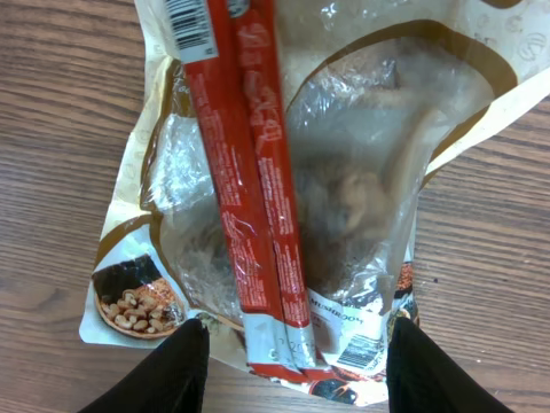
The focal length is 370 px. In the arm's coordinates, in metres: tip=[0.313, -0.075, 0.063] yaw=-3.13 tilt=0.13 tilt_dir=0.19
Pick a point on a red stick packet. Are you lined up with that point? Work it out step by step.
Red stick packet: pixel (197, 16)
Going straight down, the gripper lands at: (296, 294)
Offset right in the picture ≈ -0.026 m
Offset up in the picture ≈ 0.073 m
Picture right, in the arm's axes = (cos(yaw), sin(yaw)) = (cos(-3.13), sin(-3.13)) = (-1.000, -0.012)
Picture up, in the arm's axes = (-sin(yaw), cos(yaw)) = (0.012, -1.000)
Move = offset right · picture right + offset up · picture up = -0.026 · (-1.000, -0.012) + 0.073 · (0.012, -1.000) = (0.027, -0.073) m
Goal = tip + move = (0.313, -0.075) + (0.027, -0.073) = (0.340, -0.148) m
Length of the move = √(0.027² + (-0.073)²) = 0.078 m
Lined up (within 0.02 m)? 0.078 ≥ 0.02, so no
